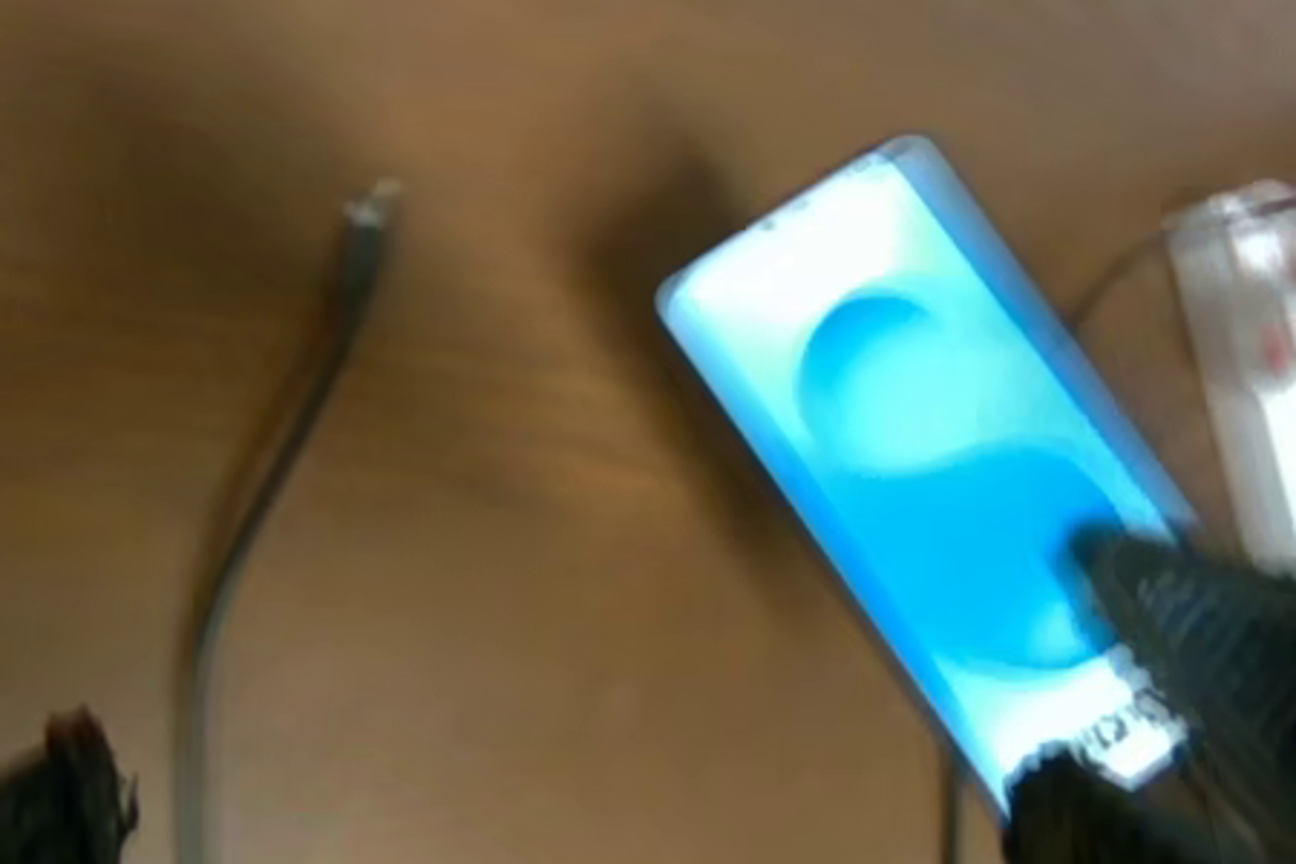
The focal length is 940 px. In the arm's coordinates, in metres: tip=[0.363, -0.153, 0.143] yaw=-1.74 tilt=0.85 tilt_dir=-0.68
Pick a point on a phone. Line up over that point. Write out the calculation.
Phone: pixel (859, 318)
Going straight down, the gripper lands at: (256, 750)
Offset right in the image ≈ 0.110 m
Offset up in the image ≈ 0.101 m
Image right, in the arm's axes = (cos(yaw), sin(yaw)) = (cos(-1.74), sin(-1.74)) = (-0.168, -0.986)
Image up, in the arm's axes = (-sin(yaw), cos(yaw)) = (0.986, -0.168)
Move = offset right × image right + offset up × image up = 0.110 × (-0.168, -0.986) + 0.101 × (0.986, -0.168) = (0.081, -0.125) m
Target = tip + move = (0.363, -0.153) + (0.081, -0.125) = (0.444, -0.278) m
Distance to move = √(0.081² + (-0.125)²) = 0.149 m
Lined up before the move (within 0.02 m)? 0.149 ≥ 0.02, so no
